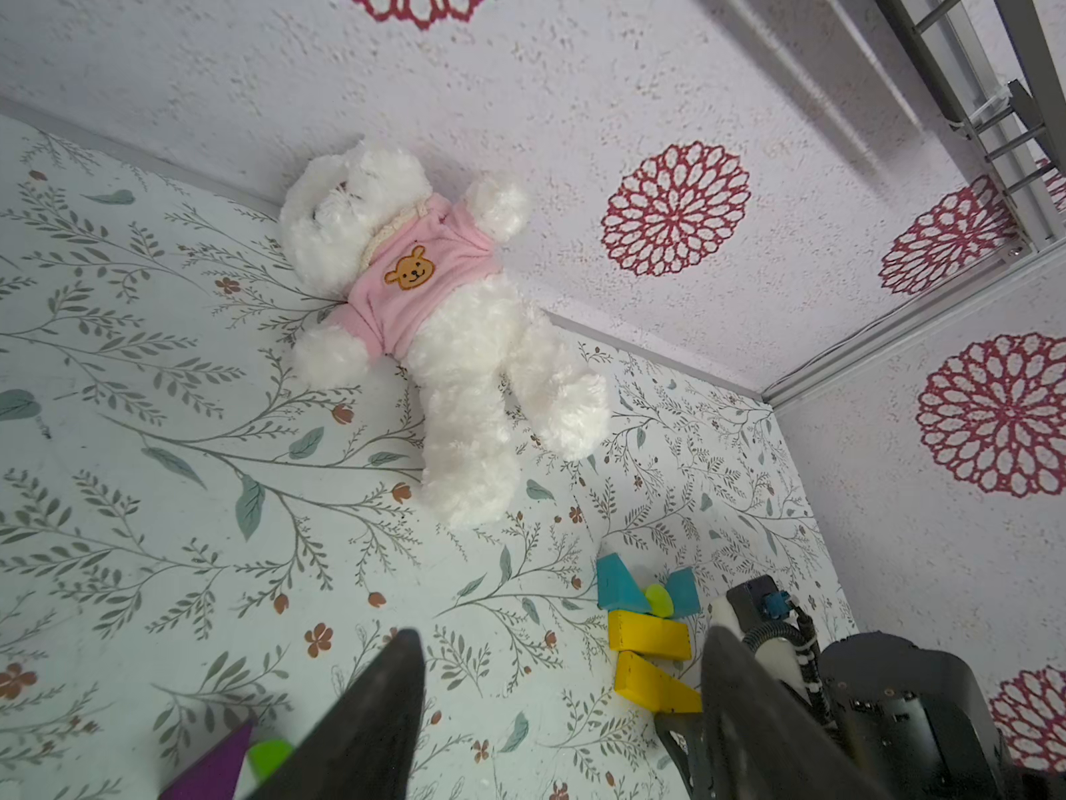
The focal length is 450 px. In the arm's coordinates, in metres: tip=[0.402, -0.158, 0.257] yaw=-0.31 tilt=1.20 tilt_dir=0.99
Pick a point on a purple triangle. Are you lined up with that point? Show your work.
Purple triangle: pixel (212, 769)
Where the gripper would land if lowered straight down: (323, 716)
Error right in the picture ~ -0.046 m
Error up in the picture ~ -0.023 m
Picture right, in the arm's axes = (cos(yaw), sin(yaw)) = (cos(-0.31), sin(-0.31)) = (0.952, -0.305)
Picture up, in the arm's axes = (-sin(yaw), cos(yaw)) = (0.305, 0.952)
Move = error right * picture right + error up * picture up = -0.046 * (0.952, -0.305) + (-0.023) * (0.305, 0.952) = (-0.051, -0.008) m
Target = tip + move = (0.402, -0.158) + (-0.051, -0.008) = (0.351, -0.166) m
Length of the move = sqrt((-0.051)**2 + (-0.008)**2) = 0.052 m
Lined up (within 0.02 m)? 0.052 >= 0.02, so no
